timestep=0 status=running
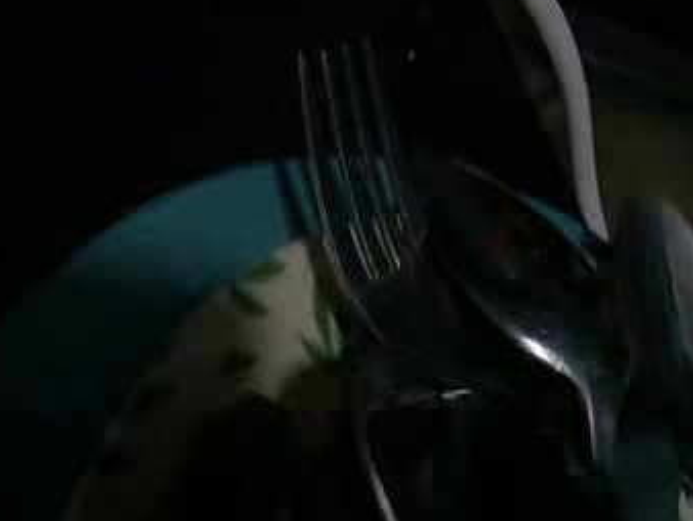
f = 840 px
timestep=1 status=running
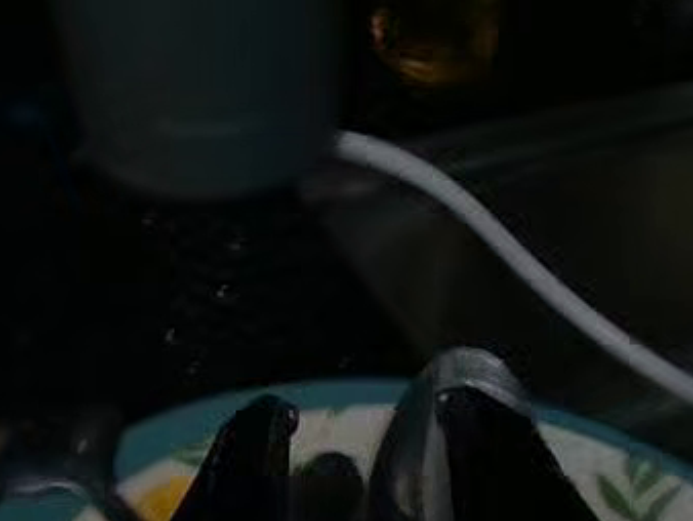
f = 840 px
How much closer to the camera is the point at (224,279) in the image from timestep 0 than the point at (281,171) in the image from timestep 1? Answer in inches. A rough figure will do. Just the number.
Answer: 8
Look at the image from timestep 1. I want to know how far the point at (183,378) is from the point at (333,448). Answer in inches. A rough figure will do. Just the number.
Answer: 3
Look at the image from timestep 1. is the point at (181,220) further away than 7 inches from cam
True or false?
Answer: true
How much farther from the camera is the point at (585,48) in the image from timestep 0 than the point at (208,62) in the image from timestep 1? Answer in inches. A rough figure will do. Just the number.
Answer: 2
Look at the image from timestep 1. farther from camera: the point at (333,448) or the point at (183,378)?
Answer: point at (183,378)
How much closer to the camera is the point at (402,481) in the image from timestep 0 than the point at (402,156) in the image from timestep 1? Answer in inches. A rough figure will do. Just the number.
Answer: 11
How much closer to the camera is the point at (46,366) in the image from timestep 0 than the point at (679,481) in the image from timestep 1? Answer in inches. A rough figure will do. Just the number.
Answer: 3
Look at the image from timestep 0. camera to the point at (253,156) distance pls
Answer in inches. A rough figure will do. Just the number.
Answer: 7
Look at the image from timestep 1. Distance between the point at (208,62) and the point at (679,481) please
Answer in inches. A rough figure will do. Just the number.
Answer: 8
